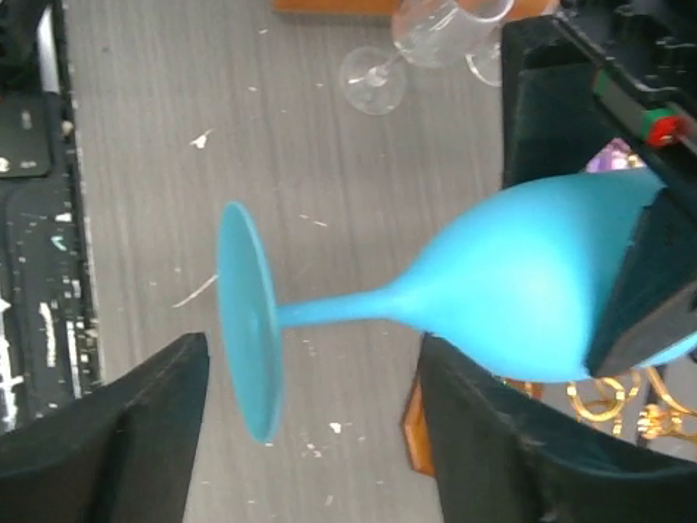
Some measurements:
Query: Which of the spot at pixel 41,351 and the spot at pixel 482,133 is at the greater distance from the camera? Answer in JSON.
Result: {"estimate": "spot at pixel 482,133"}
Query: 120 millimetres: is the spot at pixel 627,317 farther than that from the camera? Answer in JSON.
Result: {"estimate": true}
Query: I need to know: is the spot at pixel 179,413 nearer the camera than the spot at pixel 632,426 is? Answer in JSON.
Result: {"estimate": true}
Query: How far off is the spot at pixel 267,485 from whoever took this picture? Report lengths in mm. Answer in JSON.
Result: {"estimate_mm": 491}
Query: Work out how far the spot at pixel 363,40 is from the camera's viewpoint. Report lengths in mm. Answer in JSON.
Result: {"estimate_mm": 567}
Query: Can you estimate how far the spot at pixel 179,413 is from the spot at pixel 363,40? Report lengths in mm. Answer in JSON.
Result: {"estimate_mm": 518}
